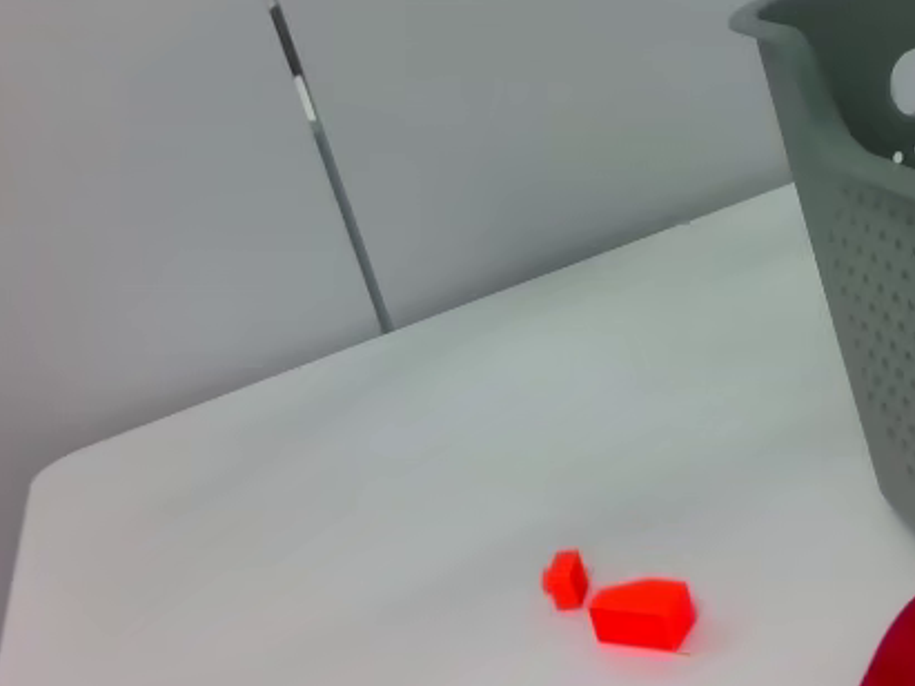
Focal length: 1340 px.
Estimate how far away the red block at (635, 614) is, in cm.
48.6
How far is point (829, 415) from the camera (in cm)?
59.9
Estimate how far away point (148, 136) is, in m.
0.83
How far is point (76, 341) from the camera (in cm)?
84.9
